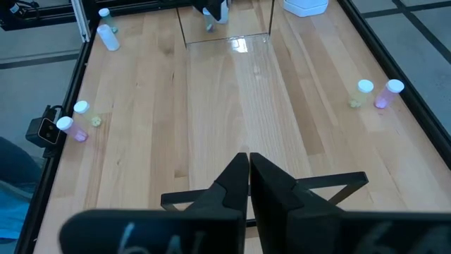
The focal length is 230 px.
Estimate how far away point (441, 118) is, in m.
1.351
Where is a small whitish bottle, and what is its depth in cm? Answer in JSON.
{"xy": [365, 85], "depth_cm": 42.1}
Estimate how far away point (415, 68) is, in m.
1.558
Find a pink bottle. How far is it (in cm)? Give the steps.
Position in the image: (66, 125)
Endpoints: (59, 119), (86, 138)
Apparent span = √((86 - 59)² + (138 - 119)²) = 33 px
True span ≈ 6.3 cm
Depth = focal length · true span / apparent span = 230 · 6.3 / 33 = 43.9 cm
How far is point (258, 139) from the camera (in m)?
0.398
